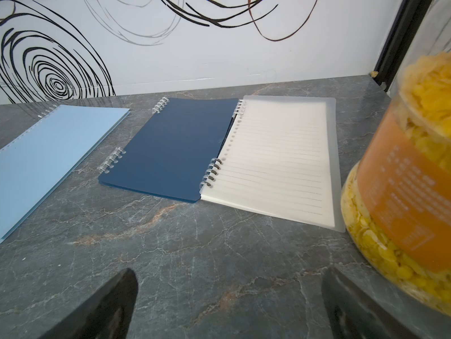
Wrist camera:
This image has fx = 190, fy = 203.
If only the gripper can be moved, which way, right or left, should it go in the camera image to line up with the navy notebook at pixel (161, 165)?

left

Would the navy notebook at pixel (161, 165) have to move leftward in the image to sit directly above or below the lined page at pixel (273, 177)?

no

